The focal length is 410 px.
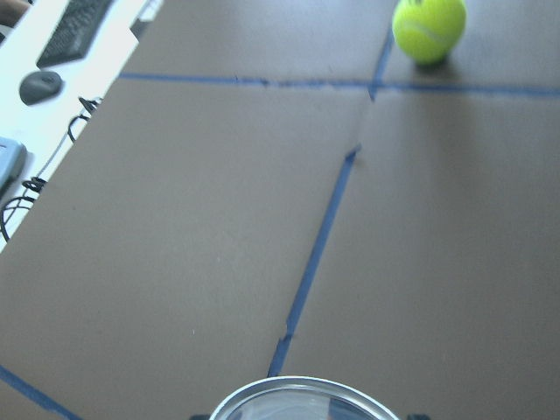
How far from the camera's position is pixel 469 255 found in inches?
12.49

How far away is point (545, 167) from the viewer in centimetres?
33.1

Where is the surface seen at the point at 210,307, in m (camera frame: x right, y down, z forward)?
(-0.064, 0.087, 0.372)

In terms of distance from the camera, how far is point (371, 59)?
0.456 m

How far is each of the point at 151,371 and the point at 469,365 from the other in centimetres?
26.0

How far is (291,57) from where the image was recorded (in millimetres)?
505

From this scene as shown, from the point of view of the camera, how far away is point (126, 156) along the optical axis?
0.521 m

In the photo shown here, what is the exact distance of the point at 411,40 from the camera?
39.3cm

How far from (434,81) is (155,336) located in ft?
1.210

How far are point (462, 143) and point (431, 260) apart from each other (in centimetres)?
11.7

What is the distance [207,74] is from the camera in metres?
0.548

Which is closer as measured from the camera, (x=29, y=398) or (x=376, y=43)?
(x=29, y=398)

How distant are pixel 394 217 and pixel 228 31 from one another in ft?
1.260

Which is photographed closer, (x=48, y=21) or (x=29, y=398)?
(x=29, y=398)

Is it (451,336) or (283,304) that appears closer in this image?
(451,336)

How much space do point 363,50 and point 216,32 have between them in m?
0.234

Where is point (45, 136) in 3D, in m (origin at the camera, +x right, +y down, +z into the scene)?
(-0.461, -0.150, 0.799)

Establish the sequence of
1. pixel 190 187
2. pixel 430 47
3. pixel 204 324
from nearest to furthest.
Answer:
pixel 204 324 < pixel 430 47 < pixel 190 187

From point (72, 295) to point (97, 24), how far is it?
75.8 cm

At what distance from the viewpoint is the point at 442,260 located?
0.323 metres

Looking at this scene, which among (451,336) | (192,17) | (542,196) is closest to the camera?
(451,336)

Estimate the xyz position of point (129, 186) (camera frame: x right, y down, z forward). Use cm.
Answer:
(-18.2, -3.1, 49.1)

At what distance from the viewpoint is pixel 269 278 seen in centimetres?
36.6
